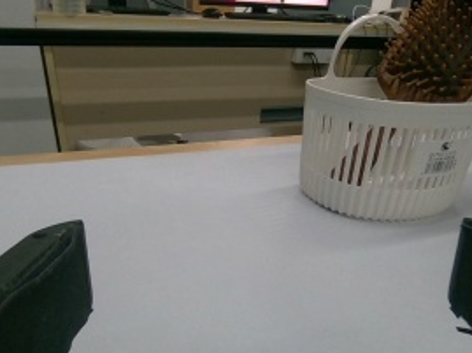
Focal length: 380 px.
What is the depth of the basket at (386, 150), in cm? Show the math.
True size ≈ 14.5 cm
Opposite edges: (306, 92), (470, 158)
Size in pixels = √((470 − 306)² + (158 − 92)²) = 177 px
Depth = focal length × true size ÷ size in pixels = 380 × 14.5 ÷ 177 = 31.1 cm
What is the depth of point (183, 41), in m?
1.076
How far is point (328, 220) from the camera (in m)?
0.324
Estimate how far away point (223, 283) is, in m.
0.244
